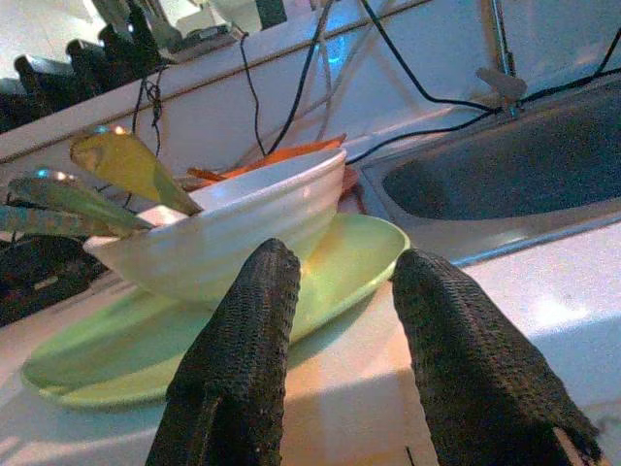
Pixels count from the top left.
What is the distance between the camera and the point at (229, 30) in m?
around 0.544m
Depth of the point at (72, 419) from the viewer in m?
around 0.181m
Which sits closer to the camera, the point at (185, 408) or the point at (55, 306), in this frame?
the point at (185, 408)
